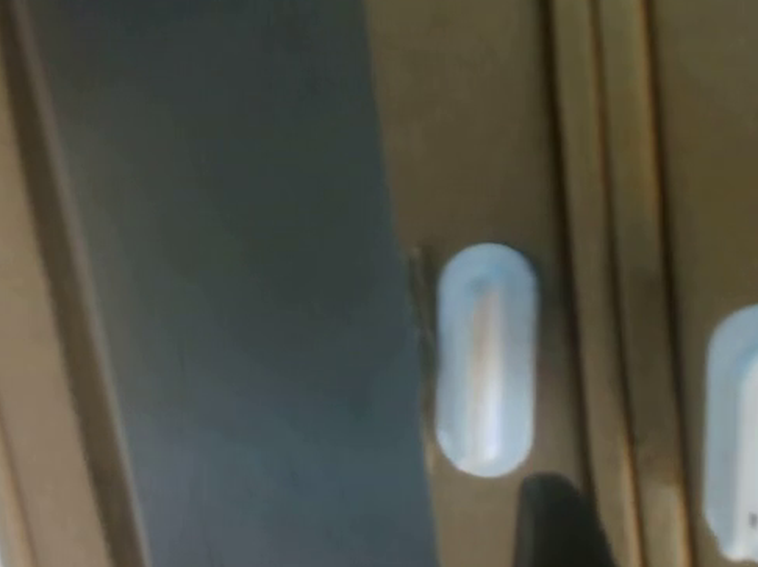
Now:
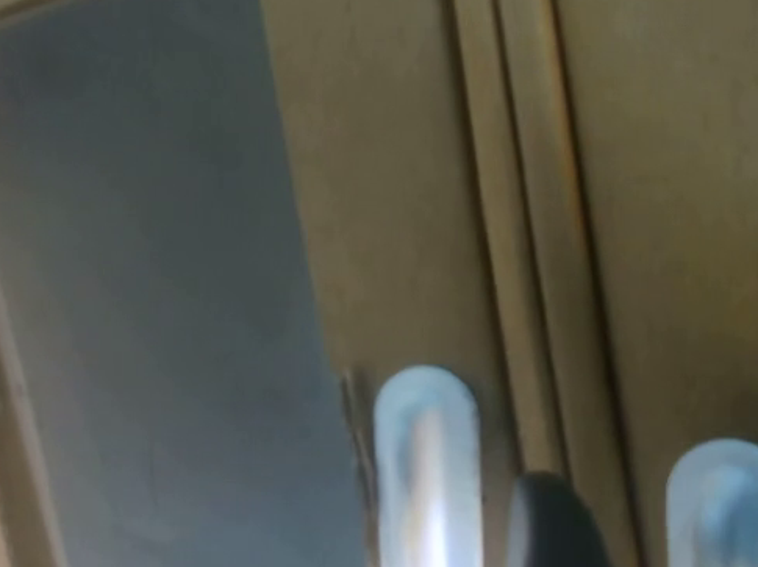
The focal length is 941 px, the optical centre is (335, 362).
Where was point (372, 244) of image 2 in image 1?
[435, 135]
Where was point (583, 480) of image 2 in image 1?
[621, 353]
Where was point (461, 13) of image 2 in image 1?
out of view
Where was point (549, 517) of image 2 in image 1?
on the gripper
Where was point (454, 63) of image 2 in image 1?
out of view
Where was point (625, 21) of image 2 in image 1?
out of view
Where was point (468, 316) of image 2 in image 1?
[521, 203]
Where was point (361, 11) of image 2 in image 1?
out of view
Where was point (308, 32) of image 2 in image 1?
out of view
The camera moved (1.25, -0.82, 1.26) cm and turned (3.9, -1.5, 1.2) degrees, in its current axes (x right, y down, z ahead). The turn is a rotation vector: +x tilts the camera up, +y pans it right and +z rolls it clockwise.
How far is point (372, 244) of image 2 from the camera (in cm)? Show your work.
Same point in image 1: (435, 135)
Lens distortion: small
With the camera's turn undone = (435, 135) rotated by (-3.9, 1.5, -1.2) degrees = (454, 199)
Disparity in x = 454 - 372 = 82 px
Pixels from centre = 454 - 335 = 119 px
Depth = (focal length * move right - pixels from centre * move ahead) / disparity = (941 * 1.25 - 119 * 1.26) / 82 = (1176.25 - 149.94) / 82 = 1026.31 / 82 = 12.5 cm
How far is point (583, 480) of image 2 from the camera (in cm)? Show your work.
Same point in image 1: (621, 353)
Lens distortion: small
With the camera's turn undone = (621, 353) rotated by (-3.9, 1.5, -1.2) degrees = (649, 411)
Disparity in y = 411 - 480 = -69 px
Pixels from centre = 411 - 362 = 49 px
Depth = (focal length * move down - pixels from centre * move ahead) / disparity = (941 * (-0.82) - 49 * 1.26) / (-69) = (-771.62 - 61.74) / (-69) = -833.36 / (-69) = 12.1 cm
